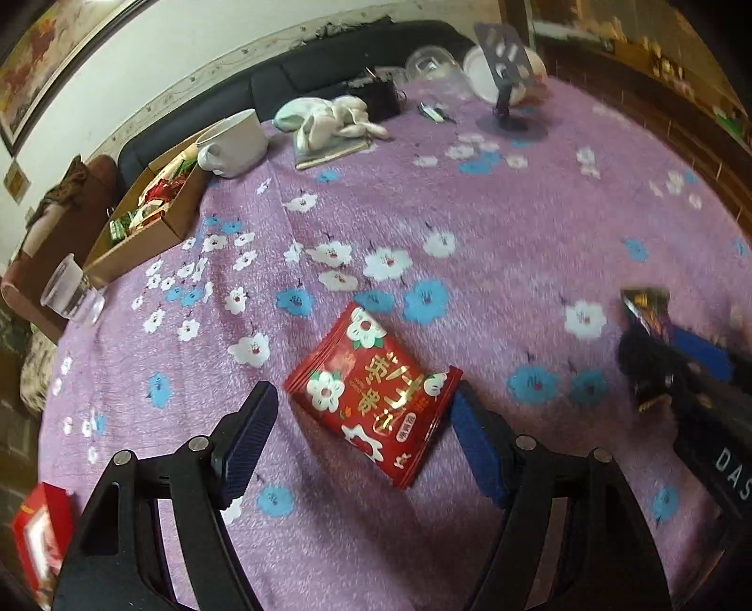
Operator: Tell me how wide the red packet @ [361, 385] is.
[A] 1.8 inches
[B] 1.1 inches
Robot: A
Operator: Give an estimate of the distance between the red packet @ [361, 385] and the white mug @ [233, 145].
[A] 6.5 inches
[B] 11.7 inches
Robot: B
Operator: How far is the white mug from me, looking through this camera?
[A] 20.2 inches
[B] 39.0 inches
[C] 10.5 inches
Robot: C
